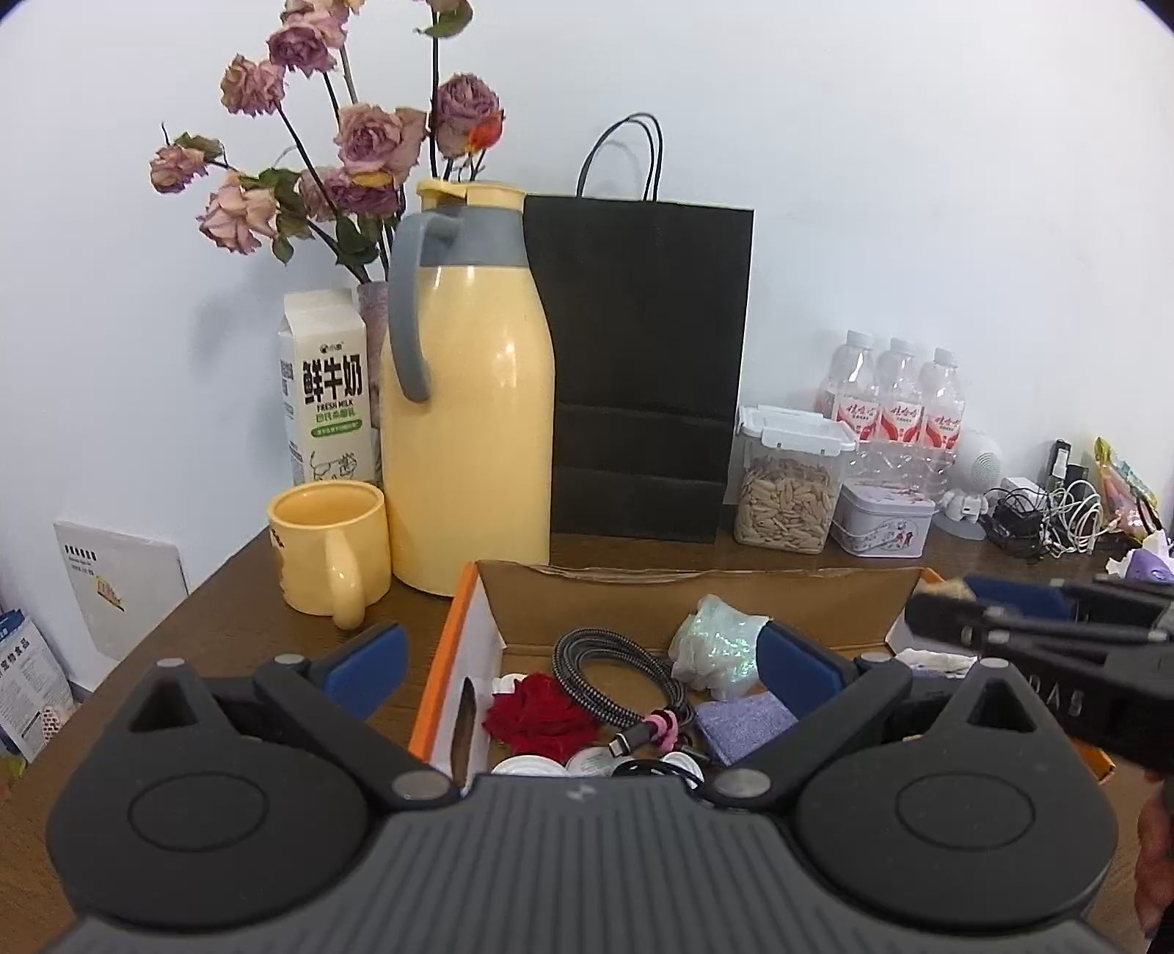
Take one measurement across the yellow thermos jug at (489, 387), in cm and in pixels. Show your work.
Actual size ≈ 13.0 cm
Opposite edges: (382, 386), (553, 388)
Size in pixels = sqrt((553 - 382)^2 + (388 - 386)^2) = 171 px
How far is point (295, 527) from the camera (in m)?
0.35
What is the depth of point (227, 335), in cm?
61.3
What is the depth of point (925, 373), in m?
0.57
